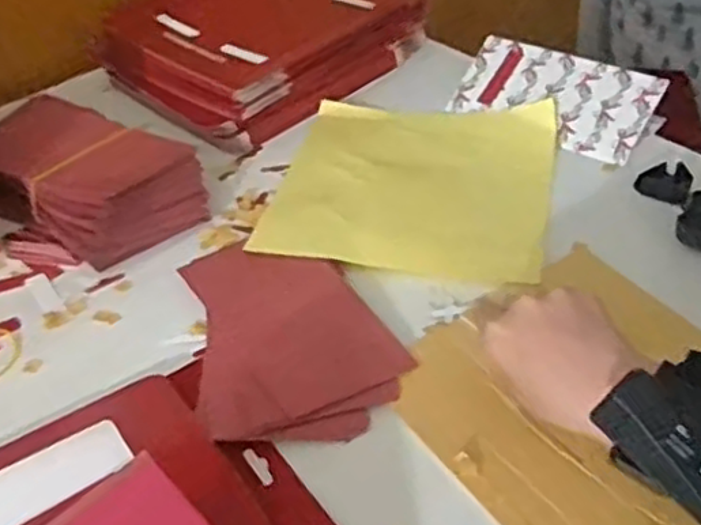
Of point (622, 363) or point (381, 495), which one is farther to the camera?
point (381, 495)

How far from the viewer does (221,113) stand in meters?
0.720

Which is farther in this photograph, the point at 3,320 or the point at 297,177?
the point at 297,177

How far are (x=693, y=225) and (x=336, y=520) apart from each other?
0.331 m

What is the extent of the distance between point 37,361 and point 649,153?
1.614 feet

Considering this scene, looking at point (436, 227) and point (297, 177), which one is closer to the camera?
point (436, 227)

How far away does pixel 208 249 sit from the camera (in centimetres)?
62.9

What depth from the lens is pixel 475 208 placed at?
0.622 metres

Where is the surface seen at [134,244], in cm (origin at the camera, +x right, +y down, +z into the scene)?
(-16.1, -1.3, 62.9)

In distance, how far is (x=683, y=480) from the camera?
0.353 metres

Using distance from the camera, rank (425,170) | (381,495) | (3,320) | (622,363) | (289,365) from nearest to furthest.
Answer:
(622,363), (381,495), (289,365), (3,320), (425,170)

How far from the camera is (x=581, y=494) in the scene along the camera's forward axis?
44.5 cm

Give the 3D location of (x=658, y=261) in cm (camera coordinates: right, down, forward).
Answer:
(21.9, 0.0, 58.2)

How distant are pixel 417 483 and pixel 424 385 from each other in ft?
0.232

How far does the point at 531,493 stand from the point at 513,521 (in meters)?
0.020

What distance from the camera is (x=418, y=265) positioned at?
59.6 centimetres

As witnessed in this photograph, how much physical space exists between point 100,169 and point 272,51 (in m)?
0.234

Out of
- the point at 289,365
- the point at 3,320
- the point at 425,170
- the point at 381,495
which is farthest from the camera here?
the point at 425,170

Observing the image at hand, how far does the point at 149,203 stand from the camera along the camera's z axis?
62.4 cm

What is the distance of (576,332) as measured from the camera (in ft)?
1.413

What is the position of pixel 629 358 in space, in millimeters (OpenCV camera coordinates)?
(145, 50, 423)

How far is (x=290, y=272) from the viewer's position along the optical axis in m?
0.589

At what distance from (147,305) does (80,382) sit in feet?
0.238
